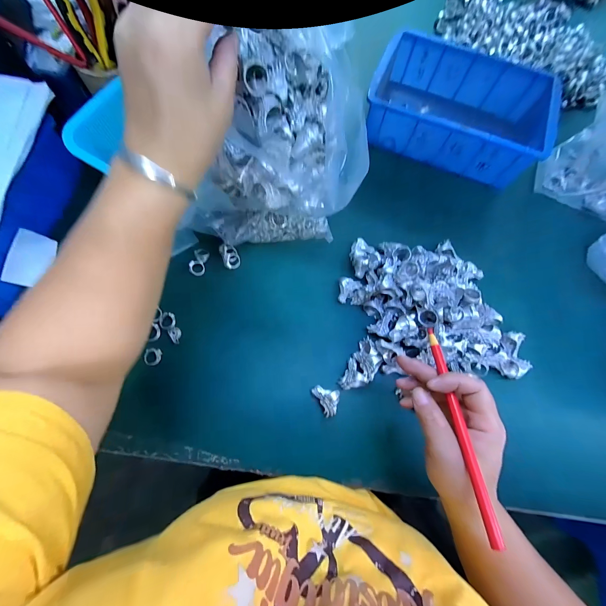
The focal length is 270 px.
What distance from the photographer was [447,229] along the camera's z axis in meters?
0.47

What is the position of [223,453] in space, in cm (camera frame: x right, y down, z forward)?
(-9.8, 18.5, 32.9)

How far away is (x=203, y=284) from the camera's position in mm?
396

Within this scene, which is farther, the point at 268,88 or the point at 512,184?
the point at 512,184

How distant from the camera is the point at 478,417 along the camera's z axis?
0.22 m

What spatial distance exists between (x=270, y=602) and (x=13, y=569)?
132mm

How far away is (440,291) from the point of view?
1.194ft

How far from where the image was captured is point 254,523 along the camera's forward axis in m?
0.20

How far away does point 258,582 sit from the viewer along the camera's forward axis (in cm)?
16.0

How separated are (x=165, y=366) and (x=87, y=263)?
0.697 feet

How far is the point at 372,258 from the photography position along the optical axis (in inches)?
16.04

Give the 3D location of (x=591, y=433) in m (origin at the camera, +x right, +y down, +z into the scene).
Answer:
(0.420, 0.190, 0.391)

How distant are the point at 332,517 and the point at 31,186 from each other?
529 millimetres

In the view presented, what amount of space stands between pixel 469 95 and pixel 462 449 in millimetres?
652

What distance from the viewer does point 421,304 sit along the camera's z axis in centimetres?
35.2

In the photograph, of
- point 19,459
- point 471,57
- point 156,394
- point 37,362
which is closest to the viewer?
point 19,459

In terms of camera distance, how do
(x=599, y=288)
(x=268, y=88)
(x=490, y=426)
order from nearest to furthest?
(x=490, y=426), (x=268, y=88), (x=599, y=288)

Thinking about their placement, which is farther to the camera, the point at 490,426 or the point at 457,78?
the point at 457,78

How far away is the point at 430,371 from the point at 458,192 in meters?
0.39

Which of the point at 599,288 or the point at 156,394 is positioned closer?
the point at 156,394

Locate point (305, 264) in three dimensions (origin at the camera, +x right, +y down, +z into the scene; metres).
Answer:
(0.005, -0.060, 0.419)

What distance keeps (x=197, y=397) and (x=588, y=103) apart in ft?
3.03

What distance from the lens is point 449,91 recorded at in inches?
21.24
